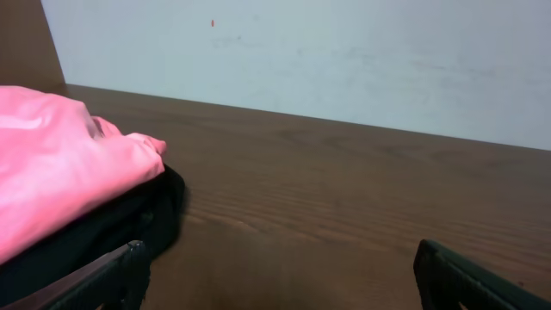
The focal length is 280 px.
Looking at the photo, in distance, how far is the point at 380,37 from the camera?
1.728 feet

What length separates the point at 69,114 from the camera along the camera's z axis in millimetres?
253

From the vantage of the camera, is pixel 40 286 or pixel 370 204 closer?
pixel 40 286

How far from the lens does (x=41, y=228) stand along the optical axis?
0.616 feet

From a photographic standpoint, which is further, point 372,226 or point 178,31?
point 178,31

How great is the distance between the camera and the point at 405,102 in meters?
0.584

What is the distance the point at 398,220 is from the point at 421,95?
0.327 m

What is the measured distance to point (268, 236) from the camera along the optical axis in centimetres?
31.9

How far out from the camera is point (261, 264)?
285 millimetres

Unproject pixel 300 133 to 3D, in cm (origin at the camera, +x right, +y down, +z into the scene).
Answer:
(4.3, -4.2, 54.6)

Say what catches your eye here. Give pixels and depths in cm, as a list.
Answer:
- black fabric (129, 219): 24.9 cm
- pink T-shirt (59, 164): 20.5 cm

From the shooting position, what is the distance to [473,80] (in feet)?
1.792

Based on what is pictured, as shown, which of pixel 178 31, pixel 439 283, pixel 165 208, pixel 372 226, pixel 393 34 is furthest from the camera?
pixel 178 31

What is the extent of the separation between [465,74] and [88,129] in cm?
62.6

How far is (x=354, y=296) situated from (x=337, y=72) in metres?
0.432

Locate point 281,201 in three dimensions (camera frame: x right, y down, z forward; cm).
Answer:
(0.5, 6.1, 37.1)

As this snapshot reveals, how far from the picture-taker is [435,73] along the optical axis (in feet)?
1.799

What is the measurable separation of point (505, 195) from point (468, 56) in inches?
10.51
